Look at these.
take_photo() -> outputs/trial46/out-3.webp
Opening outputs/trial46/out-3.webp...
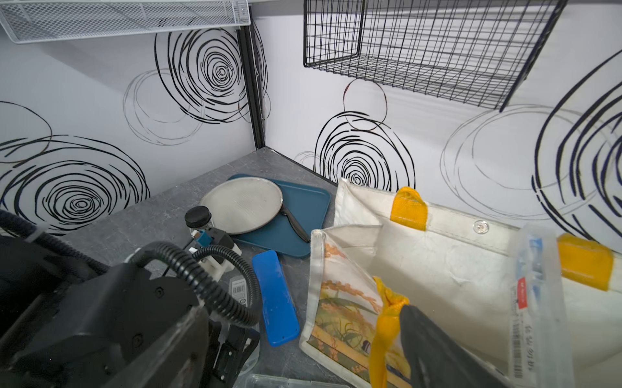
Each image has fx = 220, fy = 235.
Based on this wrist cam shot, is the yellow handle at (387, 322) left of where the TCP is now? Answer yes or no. No
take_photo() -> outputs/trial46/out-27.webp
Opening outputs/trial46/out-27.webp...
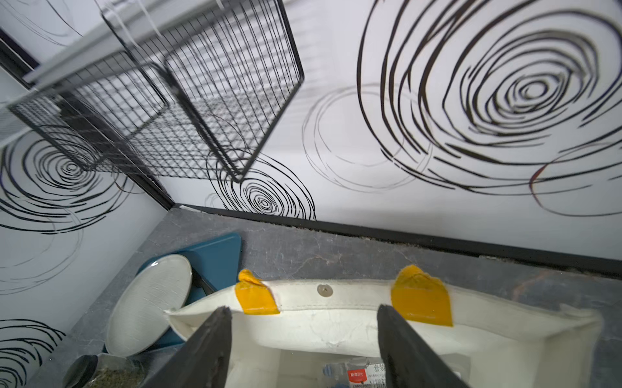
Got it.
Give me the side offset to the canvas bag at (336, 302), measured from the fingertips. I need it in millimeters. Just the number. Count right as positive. +27
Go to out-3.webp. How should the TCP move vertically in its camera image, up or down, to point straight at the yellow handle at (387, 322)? down
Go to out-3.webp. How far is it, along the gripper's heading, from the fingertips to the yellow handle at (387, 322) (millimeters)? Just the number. 46
